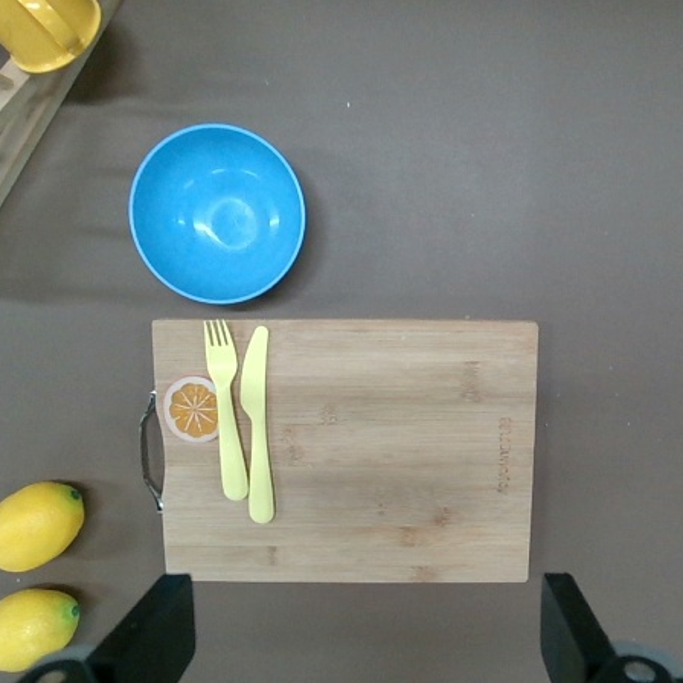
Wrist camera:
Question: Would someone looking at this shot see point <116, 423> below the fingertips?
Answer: no

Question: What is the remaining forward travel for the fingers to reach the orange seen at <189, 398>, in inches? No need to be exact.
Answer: 13

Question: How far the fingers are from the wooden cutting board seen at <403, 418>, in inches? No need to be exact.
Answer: 14

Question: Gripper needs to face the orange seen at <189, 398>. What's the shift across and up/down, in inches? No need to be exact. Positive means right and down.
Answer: -7, 0

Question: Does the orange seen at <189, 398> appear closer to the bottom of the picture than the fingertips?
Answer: no

